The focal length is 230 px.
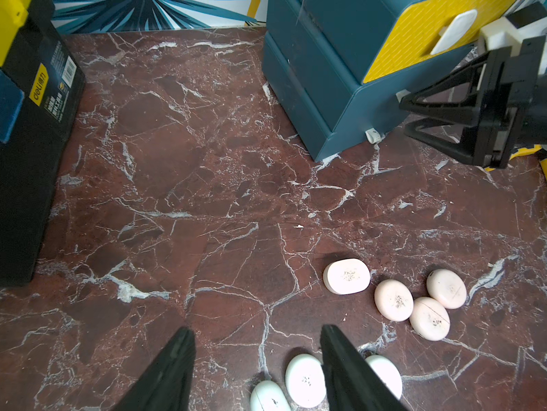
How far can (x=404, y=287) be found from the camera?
326mm

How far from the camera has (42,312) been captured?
264 millimetres

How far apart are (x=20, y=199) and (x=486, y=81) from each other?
50.0 centimetres

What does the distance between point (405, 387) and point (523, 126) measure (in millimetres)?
299

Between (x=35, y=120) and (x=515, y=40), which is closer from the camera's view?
(x=515, y=40)

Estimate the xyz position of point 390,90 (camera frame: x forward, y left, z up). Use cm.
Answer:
(28.8, -14.0, 13.0)

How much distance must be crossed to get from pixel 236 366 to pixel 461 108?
0.35 m

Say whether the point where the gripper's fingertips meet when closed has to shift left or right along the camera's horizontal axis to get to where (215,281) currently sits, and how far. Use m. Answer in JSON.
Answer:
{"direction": "left", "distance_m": 0.072}

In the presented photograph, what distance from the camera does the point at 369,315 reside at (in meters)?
0.33

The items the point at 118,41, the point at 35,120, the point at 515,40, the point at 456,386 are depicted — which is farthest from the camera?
the point at 118,41

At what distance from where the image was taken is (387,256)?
35.8 centimetres

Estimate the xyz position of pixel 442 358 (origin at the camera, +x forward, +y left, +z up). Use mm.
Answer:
(323, -222, -190)

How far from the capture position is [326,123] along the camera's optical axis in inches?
12.65

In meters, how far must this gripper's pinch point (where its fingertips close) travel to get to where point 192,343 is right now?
0.03

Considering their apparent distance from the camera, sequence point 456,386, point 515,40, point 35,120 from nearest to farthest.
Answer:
point 515,40
point 35,120
point 456,386

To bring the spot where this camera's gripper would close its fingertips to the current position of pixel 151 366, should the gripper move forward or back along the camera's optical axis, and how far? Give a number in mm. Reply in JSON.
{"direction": "back", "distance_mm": 27}

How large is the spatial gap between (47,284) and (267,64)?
0.44 m

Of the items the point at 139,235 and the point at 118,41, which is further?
the point at 118,41

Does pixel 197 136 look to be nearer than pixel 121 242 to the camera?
No

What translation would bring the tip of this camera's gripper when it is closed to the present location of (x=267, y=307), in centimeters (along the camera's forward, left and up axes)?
(21.3, 0.2, -7.7)

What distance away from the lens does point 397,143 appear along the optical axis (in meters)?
0.43

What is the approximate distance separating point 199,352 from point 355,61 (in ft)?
1.17

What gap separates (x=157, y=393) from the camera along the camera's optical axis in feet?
0.20

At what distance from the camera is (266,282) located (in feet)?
1.04

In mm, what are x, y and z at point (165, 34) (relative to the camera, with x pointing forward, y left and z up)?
(437, 215, 316)

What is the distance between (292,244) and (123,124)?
0.33 m

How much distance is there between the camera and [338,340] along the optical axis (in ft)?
0.28
